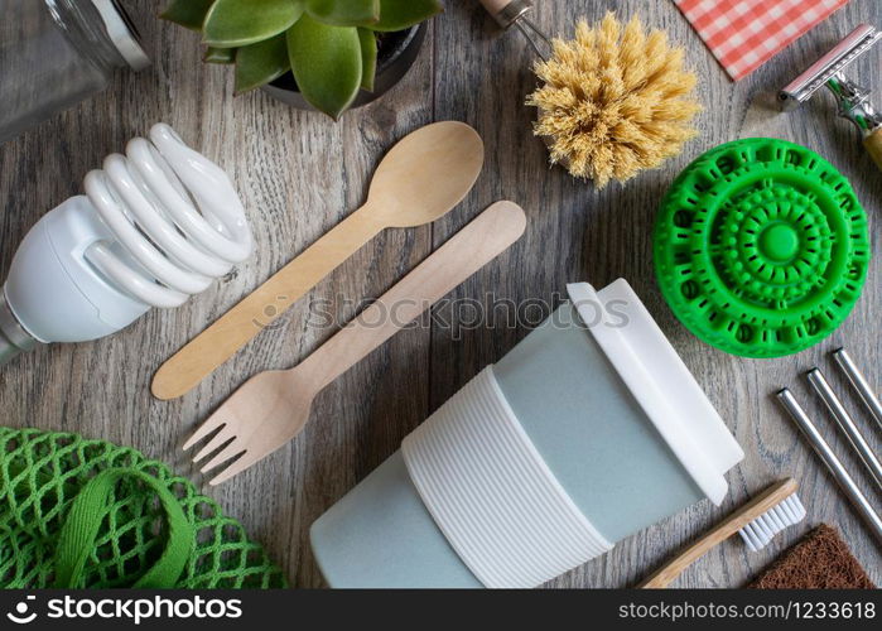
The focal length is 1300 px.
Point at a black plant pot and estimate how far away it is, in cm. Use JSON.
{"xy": [386, 75], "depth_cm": 49.4}
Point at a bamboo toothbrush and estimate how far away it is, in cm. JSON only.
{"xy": [743, 524], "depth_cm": 53.1}
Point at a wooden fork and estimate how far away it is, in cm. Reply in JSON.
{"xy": [348, 346], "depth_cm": 53.0}
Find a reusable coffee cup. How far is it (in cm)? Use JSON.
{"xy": [538, 462], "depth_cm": 46.3}
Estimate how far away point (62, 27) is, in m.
0.50
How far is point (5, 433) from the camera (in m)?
0.53
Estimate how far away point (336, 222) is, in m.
0.54
